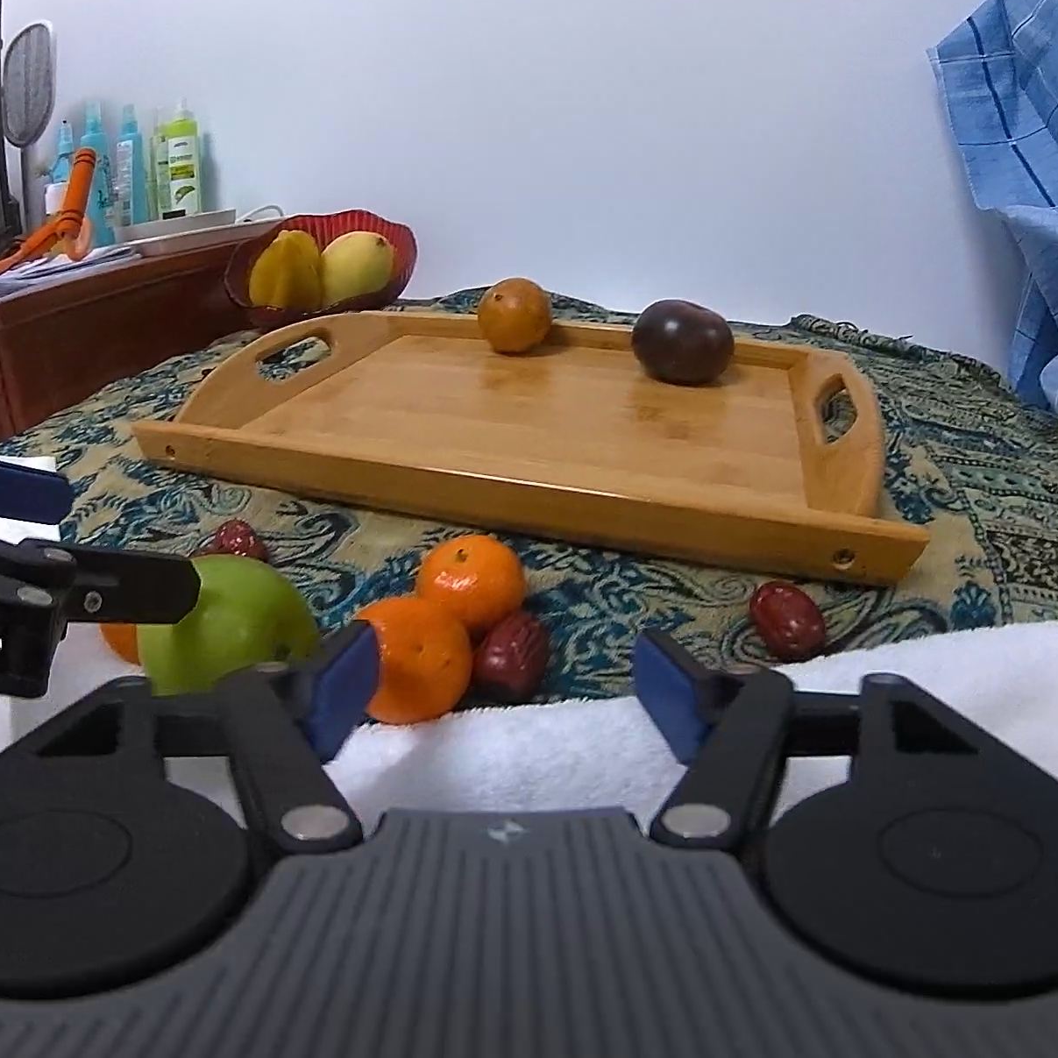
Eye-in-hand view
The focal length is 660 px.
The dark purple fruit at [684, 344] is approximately 2.5 inches in width.
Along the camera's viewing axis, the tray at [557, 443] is 12.7 inches out.
